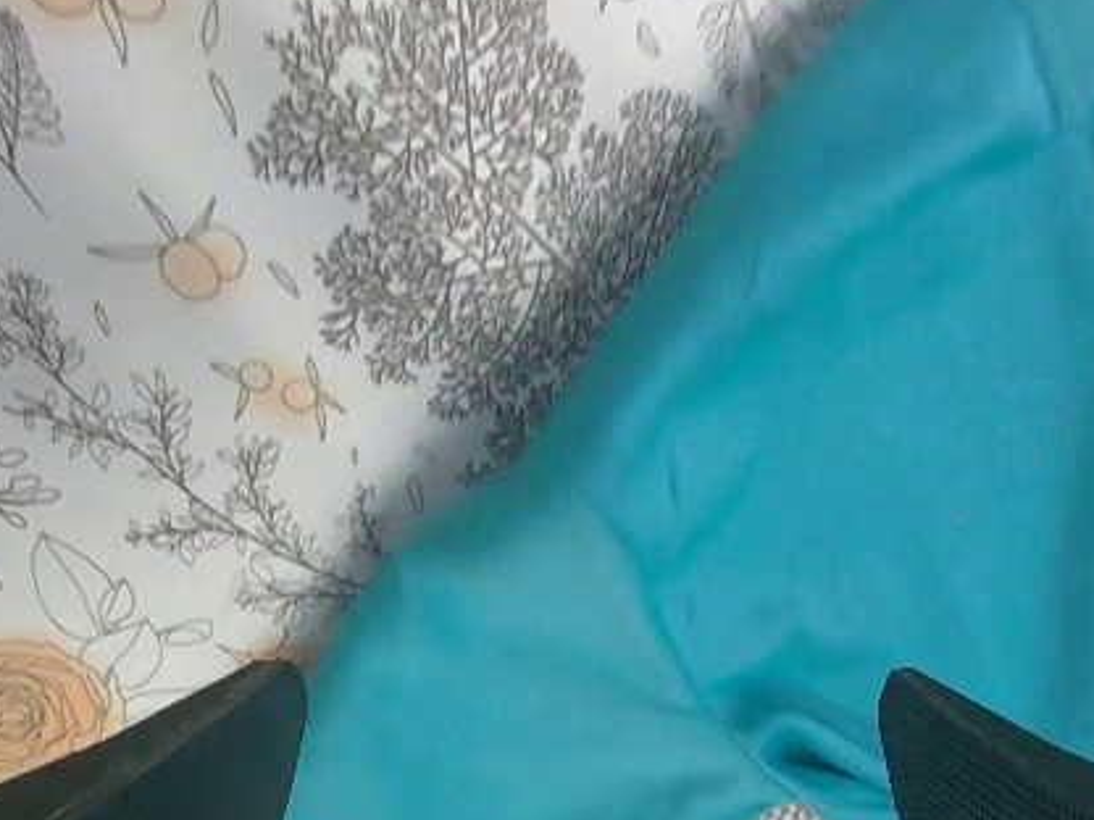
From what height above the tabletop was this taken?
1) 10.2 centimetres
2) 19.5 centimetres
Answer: 2
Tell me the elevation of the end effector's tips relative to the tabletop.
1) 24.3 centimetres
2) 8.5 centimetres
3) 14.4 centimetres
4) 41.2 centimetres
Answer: 2
